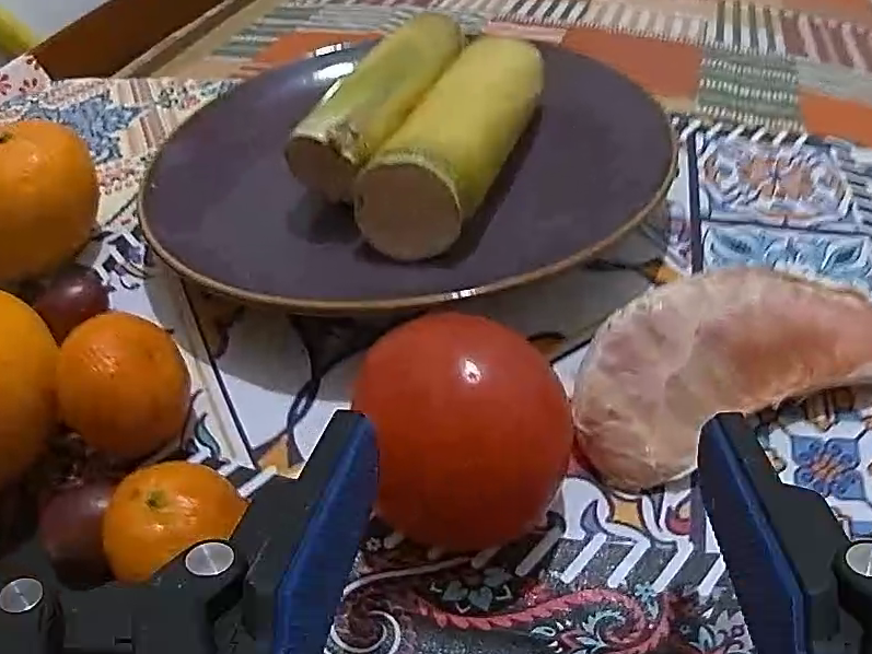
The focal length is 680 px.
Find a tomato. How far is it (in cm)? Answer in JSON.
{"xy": [469, 431], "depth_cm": 12.2}
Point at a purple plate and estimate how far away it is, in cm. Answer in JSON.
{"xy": [618, 183], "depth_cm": 22.1}
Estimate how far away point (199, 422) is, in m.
0.16
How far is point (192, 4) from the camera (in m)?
0.93
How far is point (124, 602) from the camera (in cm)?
6.2
